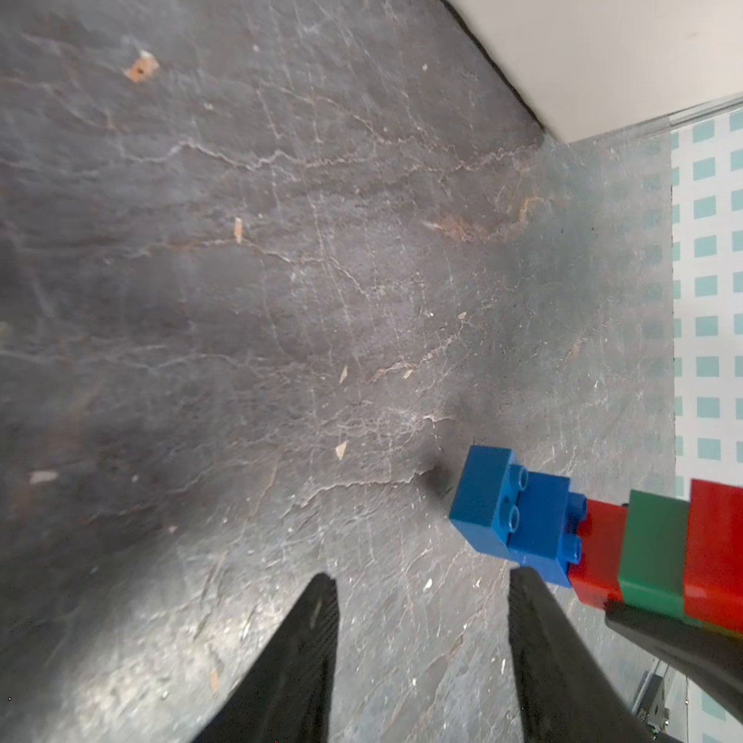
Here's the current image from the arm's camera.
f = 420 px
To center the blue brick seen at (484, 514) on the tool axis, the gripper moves 2.5 cm right and 3.5 cm down.
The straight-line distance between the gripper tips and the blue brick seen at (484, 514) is 7.1 cm.
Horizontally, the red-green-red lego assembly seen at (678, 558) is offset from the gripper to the right.
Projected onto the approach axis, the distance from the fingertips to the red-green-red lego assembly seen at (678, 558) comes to 3.6 cm.
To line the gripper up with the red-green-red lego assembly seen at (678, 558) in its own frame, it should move 8.8 cm right and 3.3 cm down.
